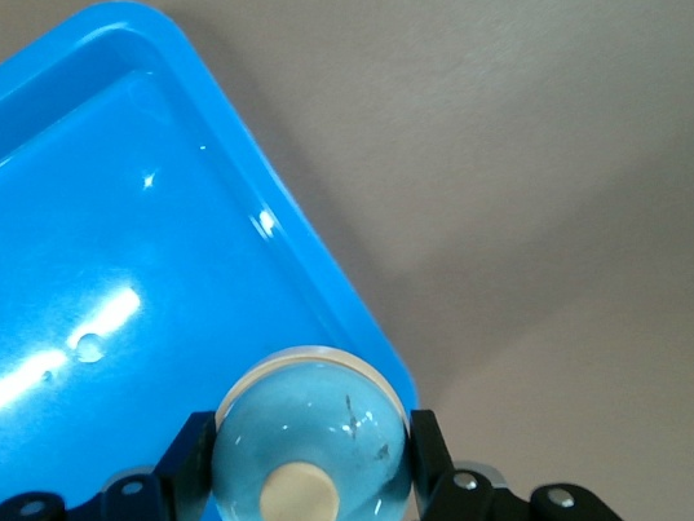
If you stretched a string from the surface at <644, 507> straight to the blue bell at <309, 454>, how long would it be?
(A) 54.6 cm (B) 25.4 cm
(B)
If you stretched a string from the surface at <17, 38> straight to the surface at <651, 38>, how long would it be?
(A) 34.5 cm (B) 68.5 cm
(A)
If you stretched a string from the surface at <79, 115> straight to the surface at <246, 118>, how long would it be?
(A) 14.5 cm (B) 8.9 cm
(B)
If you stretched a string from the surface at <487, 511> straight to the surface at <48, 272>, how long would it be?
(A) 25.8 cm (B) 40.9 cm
(A)
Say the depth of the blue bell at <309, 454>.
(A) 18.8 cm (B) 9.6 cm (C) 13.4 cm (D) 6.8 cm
(C)
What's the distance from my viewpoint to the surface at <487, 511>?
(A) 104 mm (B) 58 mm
(A)
